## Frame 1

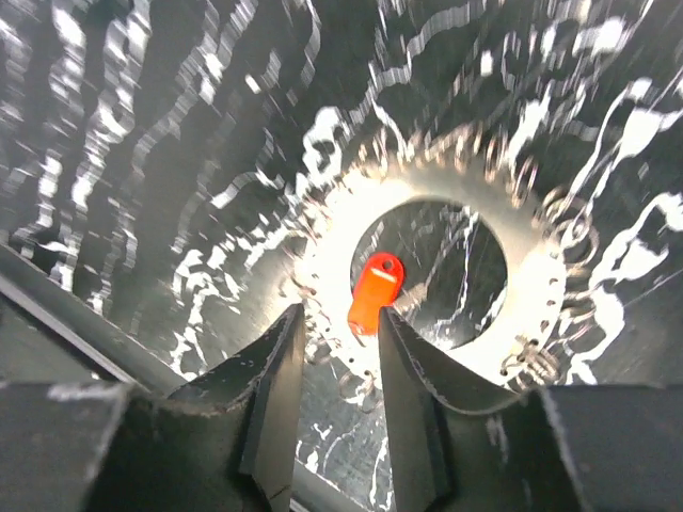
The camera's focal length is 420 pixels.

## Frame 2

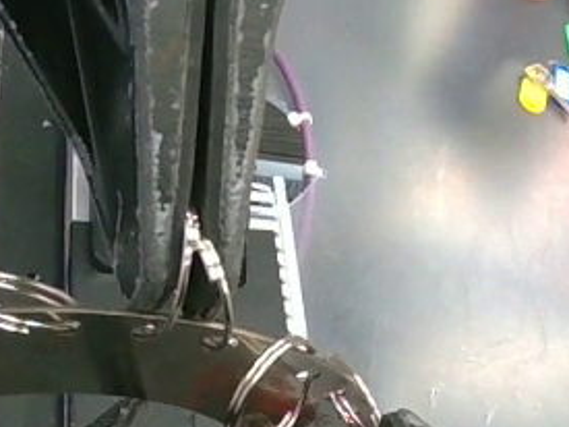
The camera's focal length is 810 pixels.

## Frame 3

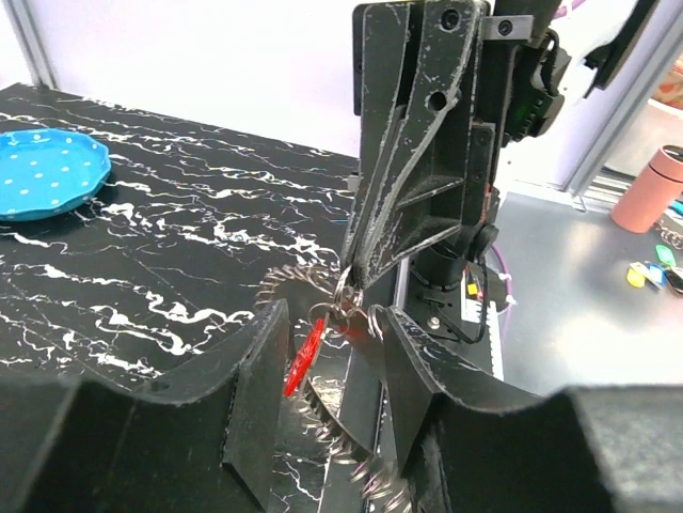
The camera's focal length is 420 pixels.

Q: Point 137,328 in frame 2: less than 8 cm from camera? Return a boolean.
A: false
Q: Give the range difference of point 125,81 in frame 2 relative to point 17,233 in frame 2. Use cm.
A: -32.0
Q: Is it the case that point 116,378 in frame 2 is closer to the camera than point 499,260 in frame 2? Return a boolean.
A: true
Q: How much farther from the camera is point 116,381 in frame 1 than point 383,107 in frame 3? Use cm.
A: 12.7
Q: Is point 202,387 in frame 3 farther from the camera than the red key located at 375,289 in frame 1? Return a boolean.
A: false
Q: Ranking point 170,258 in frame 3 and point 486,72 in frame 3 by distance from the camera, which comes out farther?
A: point 170,258 in frame 3
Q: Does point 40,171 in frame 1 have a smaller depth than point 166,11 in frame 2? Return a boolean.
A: false
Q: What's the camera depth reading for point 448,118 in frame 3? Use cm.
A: 19.0
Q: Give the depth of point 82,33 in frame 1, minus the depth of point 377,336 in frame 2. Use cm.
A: -17.3
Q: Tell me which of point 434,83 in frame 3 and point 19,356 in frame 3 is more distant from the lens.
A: point 19,356 in frame 3
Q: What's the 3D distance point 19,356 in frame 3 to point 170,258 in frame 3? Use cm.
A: 18.0
